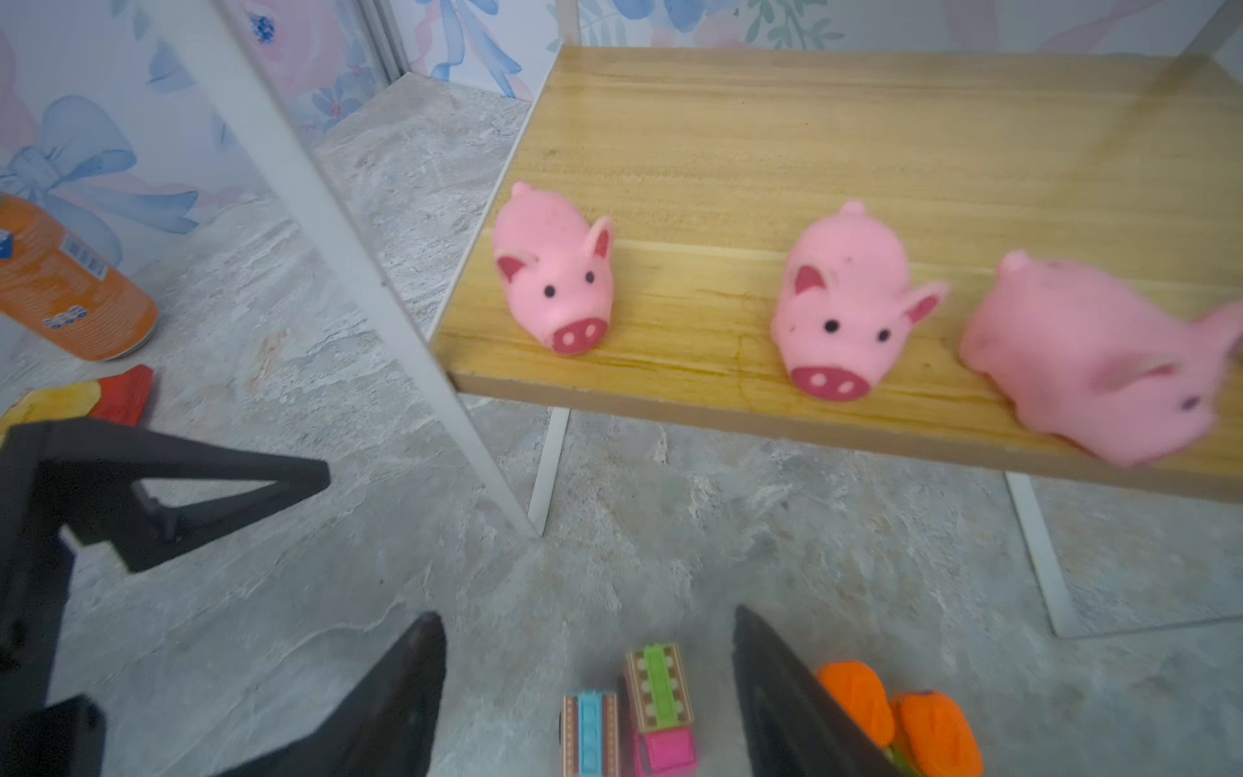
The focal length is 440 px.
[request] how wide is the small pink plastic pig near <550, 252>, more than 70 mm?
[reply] No
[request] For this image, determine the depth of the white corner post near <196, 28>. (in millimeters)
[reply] Approximately 59 mm
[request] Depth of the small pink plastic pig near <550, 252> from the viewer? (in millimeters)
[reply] Approximately 113 mm
